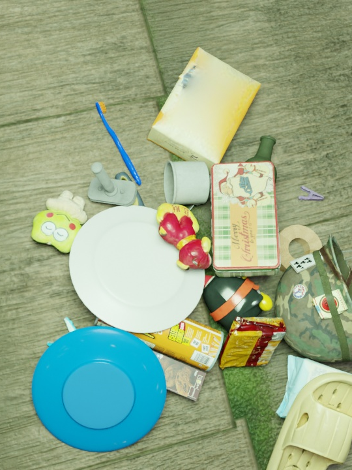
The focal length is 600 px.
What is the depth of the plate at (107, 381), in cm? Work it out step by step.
Edges: (31, 390), (166, 390)
Physical size across the view ≈ 22.4 cm
Size in pixels = 166 - 31 = 135 px
Depth = focal length * physical size / size in pixels = 600 * 22.4 / 135 = 99.6 cm
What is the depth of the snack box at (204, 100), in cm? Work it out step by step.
Edges: (230, 65), (179, 157)
Physical size across the view ≈ 20.0 cm
Size in pixels = sqrt((230 - 179)^2 + (157 - 65)^2) = 105 px
Depth = focal length * physical size / size in pixels = 600 * 20.0 / 105 = 114.3 cm
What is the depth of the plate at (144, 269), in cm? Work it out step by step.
Edges: (68, 270), (203, 271)
Physical size across the view ≈ 23.4 cm
Size in pixels = sqrt((203 - 68)^2 + (271 - 270)^2) = 135 px
Depth = focal length * physical size / size in pixels = 600 * 23.4 / 135 = 104.0 cm
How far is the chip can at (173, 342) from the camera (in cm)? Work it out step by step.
Edges: (132, 333), (214, 364)
Physical size across the view ≈ 15.2 cm
Size in pixels = sqrt((214 - 132)^2 + (364 - 333)^2) = 88 px
Depth = focal length * physical size / size in pixels = 600 * 15.2 / 88 = 103.6 cm
